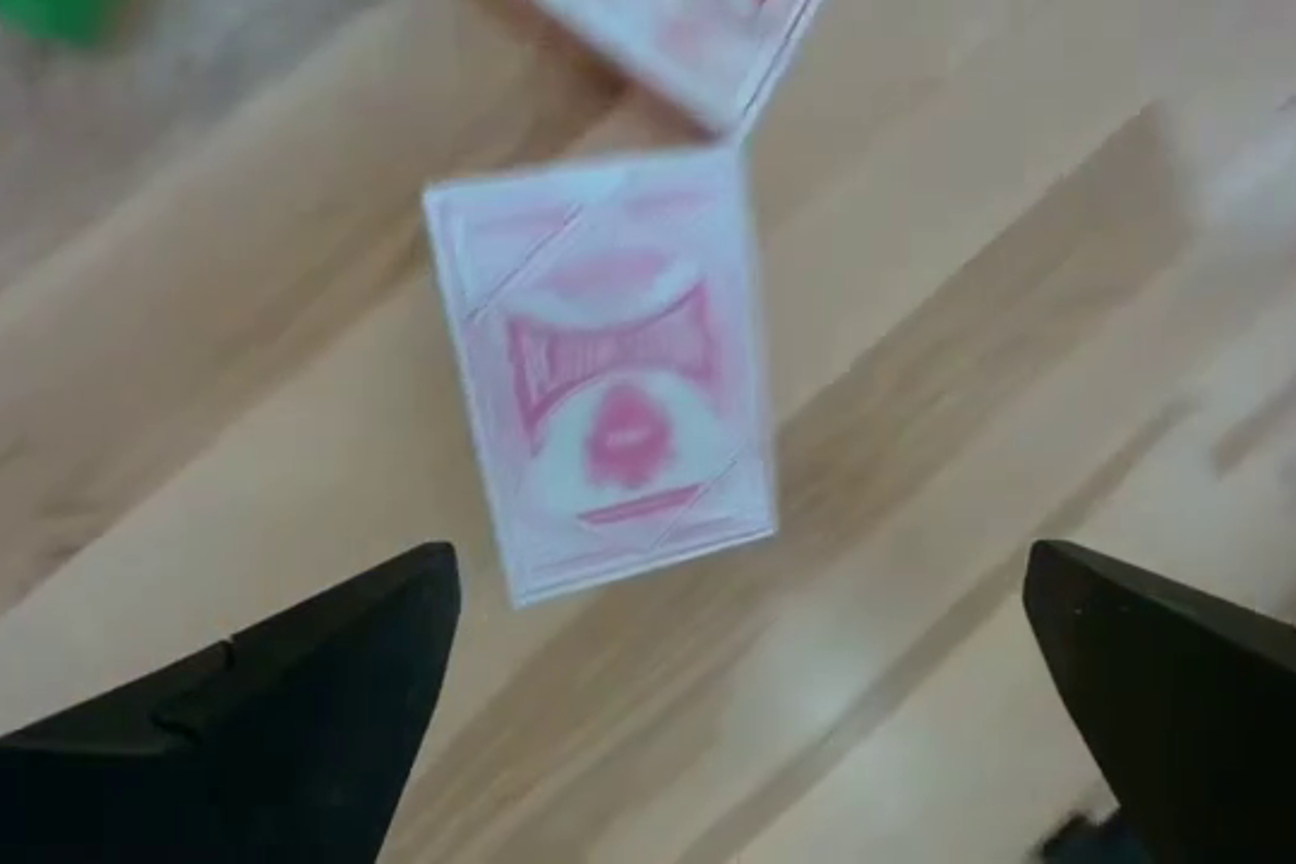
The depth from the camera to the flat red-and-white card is 16.5 centimetres.
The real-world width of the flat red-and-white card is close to 6.5 centimetres.
